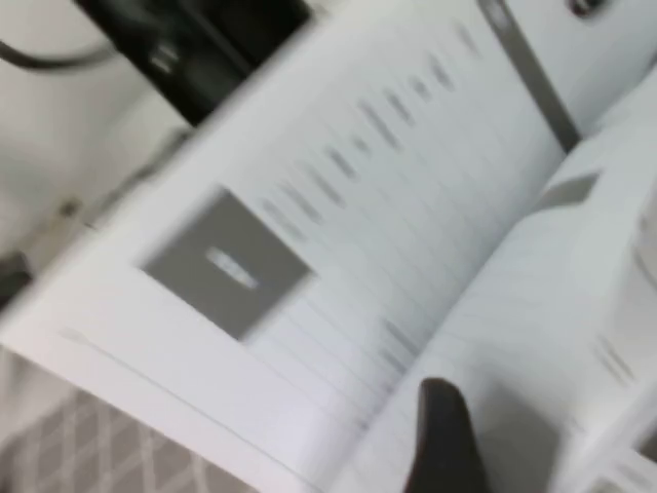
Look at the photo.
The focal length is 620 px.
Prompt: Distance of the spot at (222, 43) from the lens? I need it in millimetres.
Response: ~193 millimetres

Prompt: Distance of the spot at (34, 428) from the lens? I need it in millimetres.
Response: ~558 millimetres

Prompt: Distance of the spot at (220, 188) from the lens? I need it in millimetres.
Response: ~157 millimetres

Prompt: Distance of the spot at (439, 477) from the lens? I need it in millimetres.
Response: ~82 millimetres

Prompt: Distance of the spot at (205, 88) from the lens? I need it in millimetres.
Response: ~184 millimetres

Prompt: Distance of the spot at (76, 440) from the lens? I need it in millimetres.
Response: ~502 millimetres

